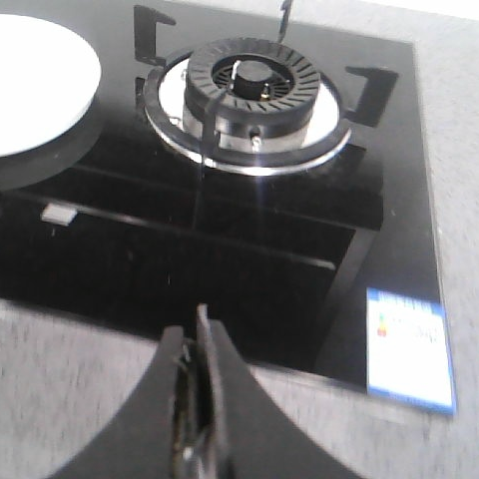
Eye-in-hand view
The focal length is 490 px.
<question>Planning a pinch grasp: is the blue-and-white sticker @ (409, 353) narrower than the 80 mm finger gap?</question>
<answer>Yes</answer>
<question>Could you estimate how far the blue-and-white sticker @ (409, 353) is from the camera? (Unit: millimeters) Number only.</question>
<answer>276</answer>
